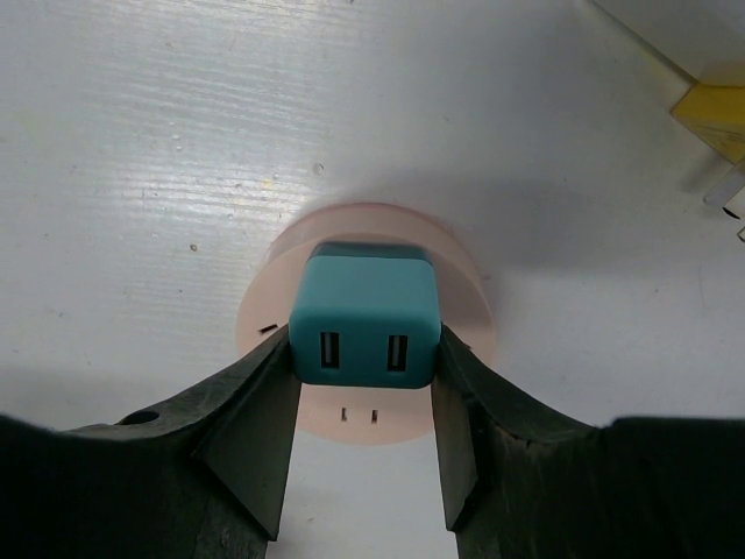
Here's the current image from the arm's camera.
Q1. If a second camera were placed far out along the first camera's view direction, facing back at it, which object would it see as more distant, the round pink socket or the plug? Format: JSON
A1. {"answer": "the plug"}

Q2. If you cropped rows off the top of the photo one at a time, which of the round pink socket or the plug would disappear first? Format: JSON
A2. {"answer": "the plug"}

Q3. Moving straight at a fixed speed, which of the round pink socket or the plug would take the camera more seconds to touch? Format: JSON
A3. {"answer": "the round pink socket"}

